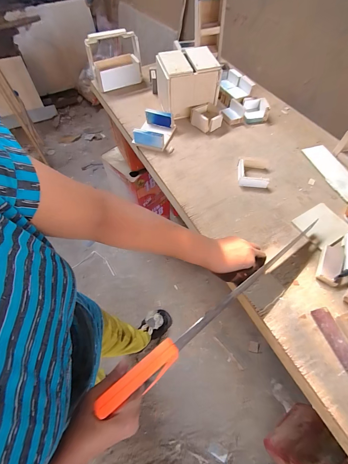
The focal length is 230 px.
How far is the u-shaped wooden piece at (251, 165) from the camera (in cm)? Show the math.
Edges: (237, 179), (269, 179)
Real span ~ 8.3 cm
Span in pixels = 269 - 237 = 32 px
Distance = focal length * real span / span in pixels = 230 * 8.3 / 32 = 59.7 cm
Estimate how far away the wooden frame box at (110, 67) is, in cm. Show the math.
Edges: (108, 30), (119, 89)
Real span ~ 20.6 cm
Span in pixels = sqrt((119 - 108)**2 + (89 - 30)**2) = 60 px
Distance = focal length * real span / span in pixels = 230 * 20.6 / 60 = 79.0 cm
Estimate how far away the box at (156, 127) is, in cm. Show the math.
Edges: (133, 129), (171, 138)
Real span ~ 11.6 cm
Span in pixels = sqrt((171 - 133)**2 + (138 - 129)**2) = 39 px
Distance = focal length * real span / span in pixels = 230 * 11.6 / 39 = 68.4 cm
